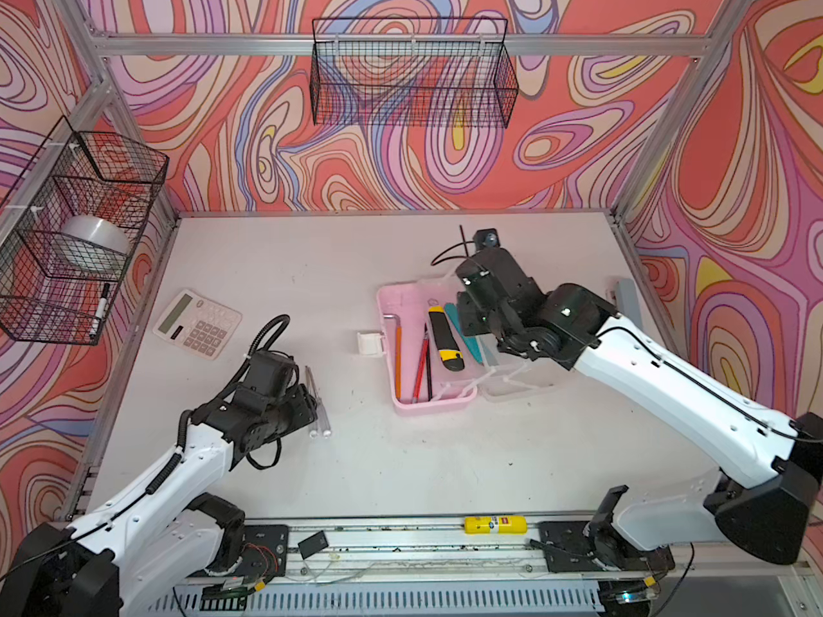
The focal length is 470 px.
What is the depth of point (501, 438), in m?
0.873
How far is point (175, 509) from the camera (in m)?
0.506
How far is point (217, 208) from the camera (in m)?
1.269
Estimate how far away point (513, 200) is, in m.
1.264
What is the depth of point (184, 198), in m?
1.236
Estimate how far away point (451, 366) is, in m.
0.864
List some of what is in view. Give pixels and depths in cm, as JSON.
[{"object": "silver tape roll", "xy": [90, 234], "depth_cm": 75.0}, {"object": "pink calculator", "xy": [194, 321], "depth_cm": 99.9}]
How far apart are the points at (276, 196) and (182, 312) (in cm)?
39.0
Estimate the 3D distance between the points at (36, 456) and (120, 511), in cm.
45.5
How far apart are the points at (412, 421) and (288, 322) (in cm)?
32.5
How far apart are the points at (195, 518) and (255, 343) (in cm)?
24.0
